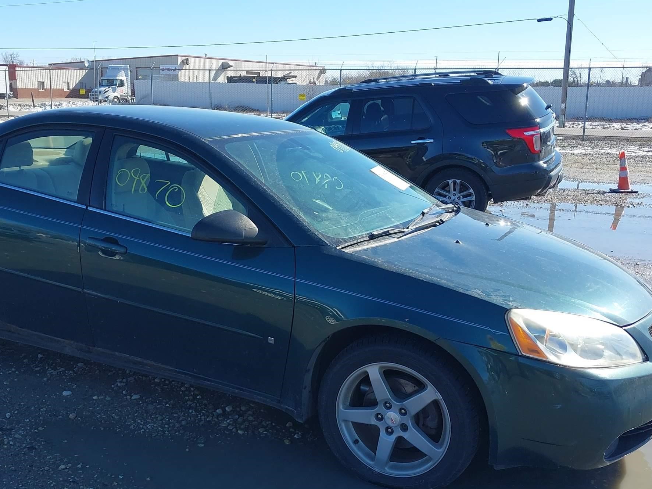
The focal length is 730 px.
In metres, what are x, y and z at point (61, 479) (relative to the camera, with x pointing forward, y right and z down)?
(3.37, -1.25, 1.12)

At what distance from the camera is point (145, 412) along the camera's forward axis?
408cm

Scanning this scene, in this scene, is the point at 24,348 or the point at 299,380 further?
the point at 24,348

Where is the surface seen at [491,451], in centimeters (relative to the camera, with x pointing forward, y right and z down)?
(324, 72, 91)

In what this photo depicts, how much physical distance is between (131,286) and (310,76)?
2401 inches

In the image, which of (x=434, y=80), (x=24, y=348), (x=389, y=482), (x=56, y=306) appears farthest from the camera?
(x=434, y=80)

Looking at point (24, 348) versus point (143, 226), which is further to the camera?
point (24, 348)

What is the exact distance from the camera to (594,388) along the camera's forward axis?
3.10 meters

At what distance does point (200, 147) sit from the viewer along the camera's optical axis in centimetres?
392

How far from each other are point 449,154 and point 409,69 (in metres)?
18.5

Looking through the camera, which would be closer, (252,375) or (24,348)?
(252,375)

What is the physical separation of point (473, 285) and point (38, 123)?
2792 millimetres

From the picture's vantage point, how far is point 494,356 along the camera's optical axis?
315cm

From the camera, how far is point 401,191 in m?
4.64

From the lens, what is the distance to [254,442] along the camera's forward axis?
3.83 meters

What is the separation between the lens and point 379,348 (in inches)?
131

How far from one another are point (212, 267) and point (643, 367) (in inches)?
79.7

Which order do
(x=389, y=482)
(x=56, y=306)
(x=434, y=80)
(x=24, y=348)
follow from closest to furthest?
(x=389, y=482), (x=56, y=306), (x=24, y=348), (x=434, y=80)

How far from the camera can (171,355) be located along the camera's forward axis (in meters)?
3.81

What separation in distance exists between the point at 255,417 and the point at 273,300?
0.93 meters

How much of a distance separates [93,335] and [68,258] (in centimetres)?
45

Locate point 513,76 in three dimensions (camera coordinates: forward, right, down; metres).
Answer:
(9.45, 2.33, -2.09)

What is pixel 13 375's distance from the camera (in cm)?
451
